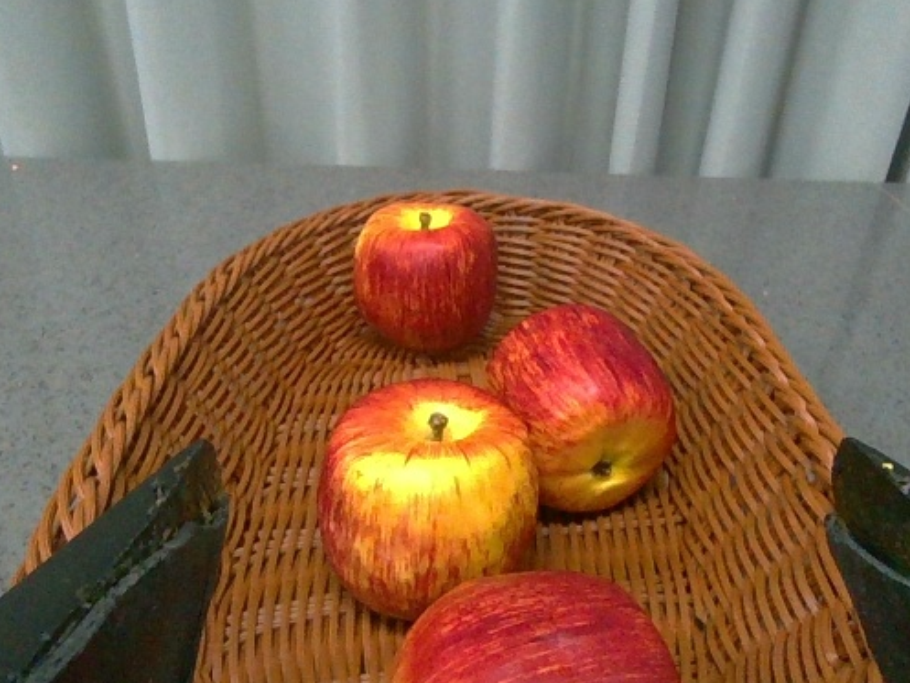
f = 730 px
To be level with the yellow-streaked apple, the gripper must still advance 7.3 cm.
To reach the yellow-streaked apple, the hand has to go left.
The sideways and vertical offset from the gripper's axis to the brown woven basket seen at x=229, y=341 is 10.1 cm to the left and 10.2 cm down.
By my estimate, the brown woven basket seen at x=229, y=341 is 30.9 cm from the camera.
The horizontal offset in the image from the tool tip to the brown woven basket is 10.1 cm to the left.
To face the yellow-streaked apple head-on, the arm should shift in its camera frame down.
